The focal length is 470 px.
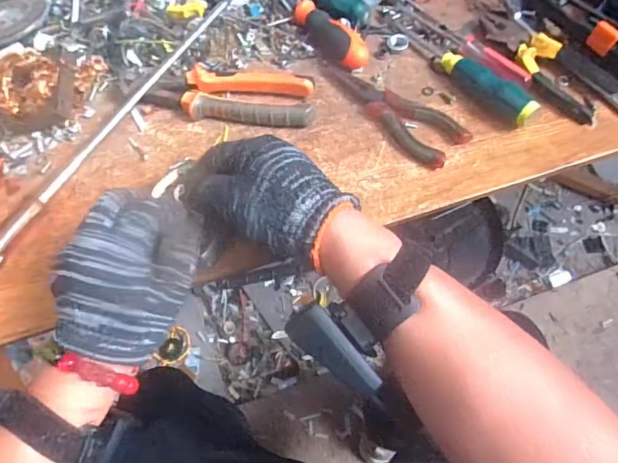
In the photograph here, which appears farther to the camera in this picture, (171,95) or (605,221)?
(605,221)

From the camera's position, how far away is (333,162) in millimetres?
452

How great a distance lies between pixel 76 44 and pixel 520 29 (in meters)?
0.49

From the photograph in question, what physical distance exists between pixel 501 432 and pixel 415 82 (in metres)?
0.35

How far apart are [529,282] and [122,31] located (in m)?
1.04

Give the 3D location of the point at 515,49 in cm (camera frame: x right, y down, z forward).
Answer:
(20.7, -18.3, 47.4)

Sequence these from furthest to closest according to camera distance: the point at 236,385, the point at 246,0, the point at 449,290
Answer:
the point at 236,385 → the point at 246,0 → the point at 449,290

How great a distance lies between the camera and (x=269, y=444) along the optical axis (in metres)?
1.00

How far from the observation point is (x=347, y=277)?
29.9cm

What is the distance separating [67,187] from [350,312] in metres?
0.31

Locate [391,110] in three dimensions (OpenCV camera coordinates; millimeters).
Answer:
(80, -117, 453)

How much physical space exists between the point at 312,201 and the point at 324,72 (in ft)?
0.79

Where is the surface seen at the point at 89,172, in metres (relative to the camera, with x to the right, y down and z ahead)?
(-0.216, -0.058, 0.463)

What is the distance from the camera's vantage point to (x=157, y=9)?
1.768 ft

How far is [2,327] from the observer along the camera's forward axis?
404 mm

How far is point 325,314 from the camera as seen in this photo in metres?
0.31

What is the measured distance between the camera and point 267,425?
3.335ft

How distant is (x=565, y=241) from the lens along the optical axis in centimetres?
120.0

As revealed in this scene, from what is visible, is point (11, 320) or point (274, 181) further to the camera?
point (11, 320)

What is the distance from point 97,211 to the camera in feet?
1.07

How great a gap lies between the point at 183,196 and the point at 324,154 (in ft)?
0.49

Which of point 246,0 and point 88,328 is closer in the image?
point 88,328

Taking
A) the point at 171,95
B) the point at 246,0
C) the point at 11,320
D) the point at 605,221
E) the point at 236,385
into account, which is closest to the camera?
the point at 11,320
